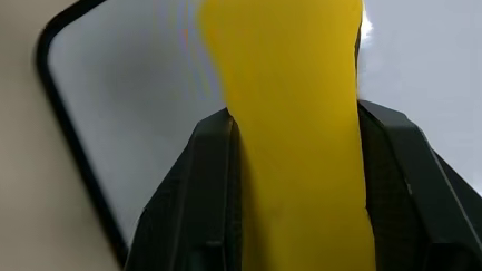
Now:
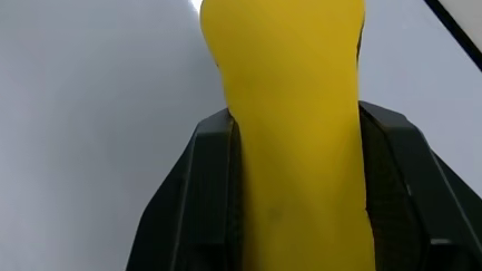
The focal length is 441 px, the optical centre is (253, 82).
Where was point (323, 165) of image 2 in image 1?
moved
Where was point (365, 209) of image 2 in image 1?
on the gripper
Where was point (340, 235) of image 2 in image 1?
moved
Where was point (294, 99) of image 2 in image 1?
moved
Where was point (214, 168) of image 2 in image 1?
on the gripper
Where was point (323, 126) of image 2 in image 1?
moved
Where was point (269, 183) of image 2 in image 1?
moved
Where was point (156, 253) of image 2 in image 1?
on the gripper
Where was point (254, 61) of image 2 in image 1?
moved
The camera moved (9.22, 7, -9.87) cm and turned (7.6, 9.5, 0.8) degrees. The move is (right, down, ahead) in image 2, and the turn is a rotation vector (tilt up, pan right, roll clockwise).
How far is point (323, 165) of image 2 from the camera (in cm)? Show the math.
In image 1: it moved, so can't triangulate
Depth ≈ 8.5 cm
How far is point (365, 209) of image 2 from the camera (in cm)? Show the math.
In image 1: it moves with the camera, so can't triangulate
Depth ≈ 8.5 cm
